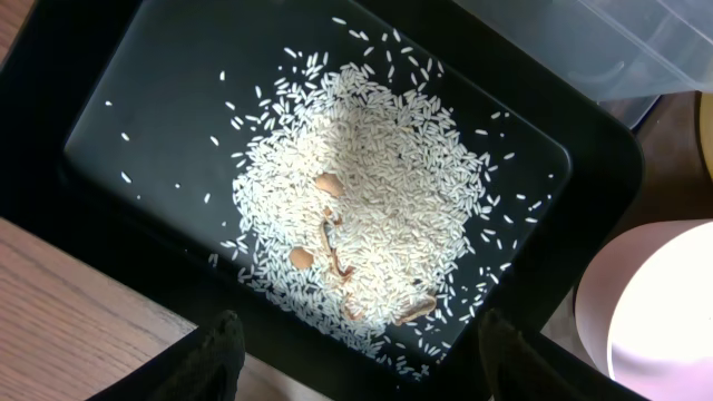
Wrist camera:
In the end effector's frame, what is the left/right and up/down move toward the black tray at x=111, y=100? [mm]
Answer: left by 132 millimeters, then up by 36 millimeters
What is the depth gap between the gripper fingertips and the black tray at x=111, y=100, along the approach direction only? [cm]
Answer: roughly 12.5 centimeters
